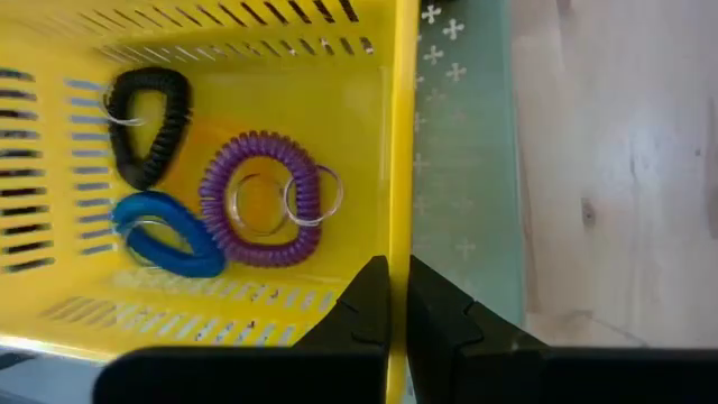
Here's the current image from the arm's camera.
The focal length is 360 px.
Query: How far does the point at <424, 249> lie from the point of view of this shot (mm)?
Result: It's 291 mm away.
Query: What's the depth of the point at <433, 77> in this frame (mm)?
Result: Roughly 283 mm from the viewpoint.
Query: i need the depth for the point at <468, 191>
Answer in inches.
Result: It's roughly 10.8 in from the lens.
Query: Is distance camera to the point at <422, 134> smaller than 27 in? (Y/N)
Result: Y.
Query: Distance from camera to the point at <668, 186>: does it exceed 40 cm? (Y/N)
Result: N.
